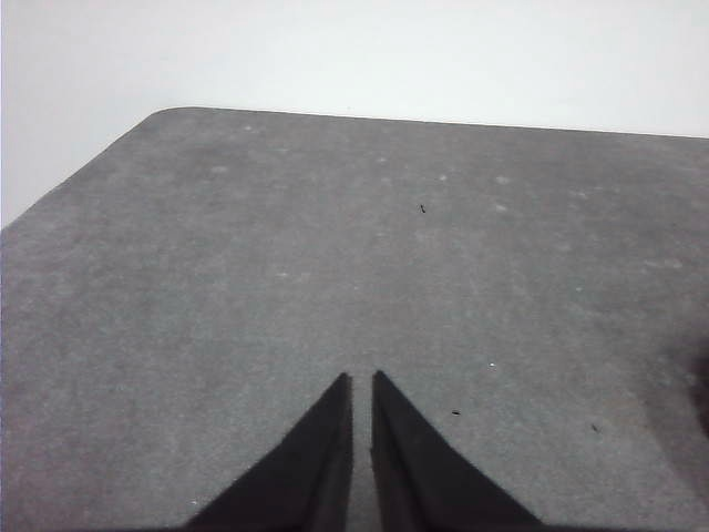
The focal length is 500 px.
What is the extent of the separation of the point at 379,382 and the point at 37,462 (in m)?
0.206

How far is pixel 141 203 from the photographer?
0.458 meters

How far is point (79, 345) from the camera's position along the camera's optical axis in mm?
302

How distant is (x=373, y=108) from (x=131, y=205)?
1.202ft

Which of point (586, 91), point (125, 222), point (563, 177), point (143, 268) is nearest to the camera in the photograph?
point (143, 268)

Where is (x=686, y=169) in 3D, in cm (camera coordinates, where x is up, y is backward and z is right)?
(11.7, -60.5, 38.7)

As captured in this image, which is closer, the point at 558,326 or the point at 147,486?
the point at 147,486

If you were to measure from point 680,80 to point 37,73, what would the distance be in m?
0.853

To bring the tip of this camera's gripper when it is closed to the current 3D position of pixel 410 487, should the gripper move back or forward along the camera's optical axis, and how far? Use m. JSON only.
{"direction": "back", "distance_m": 0.048}

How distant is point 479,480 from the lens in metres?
0.077

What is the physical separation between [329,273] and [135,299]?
13.5cm

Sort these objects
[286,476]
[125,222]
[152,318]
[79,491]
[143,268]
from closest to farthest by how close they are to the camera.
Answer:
[286,476] < [79,491] < [152,318] < [143,268] < [125,222]

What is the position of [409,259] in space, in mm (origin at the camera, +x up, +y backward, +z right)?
(5, -402, 37)

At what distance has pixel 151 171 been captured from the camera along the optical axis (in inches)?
20.44

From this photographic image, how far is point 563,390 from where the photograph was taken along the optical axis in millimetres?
291

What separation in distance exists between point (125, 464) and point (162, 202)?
281 millimetres

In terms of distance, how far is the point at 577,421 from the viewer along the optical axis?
0.272 m

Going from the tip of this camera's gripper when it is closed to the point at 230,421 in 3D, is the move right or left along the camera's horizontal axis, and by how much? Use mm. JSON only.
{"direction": "left", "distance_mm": 69}

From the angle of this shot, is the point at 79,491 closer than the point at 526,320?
Yes

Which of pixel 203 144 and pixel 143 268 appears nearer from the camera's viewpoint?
pixel 143 268

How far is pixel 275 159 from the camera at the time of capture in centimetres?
56.7

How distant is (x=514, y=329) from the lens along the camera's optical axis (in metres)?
0.335

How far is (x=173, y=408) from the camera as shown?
0.266 metres

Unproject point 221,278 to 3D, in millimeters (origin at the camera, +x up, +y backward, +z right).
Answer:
(-9, -366, -103)

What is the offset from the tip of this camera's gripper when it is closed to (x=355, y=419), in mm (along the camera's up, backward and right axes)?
(-51, -142, -5)

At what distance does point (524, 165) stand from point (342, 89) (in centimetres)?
26.4

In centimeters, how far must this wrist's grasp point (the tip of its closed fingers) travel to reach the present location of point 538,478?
16.1
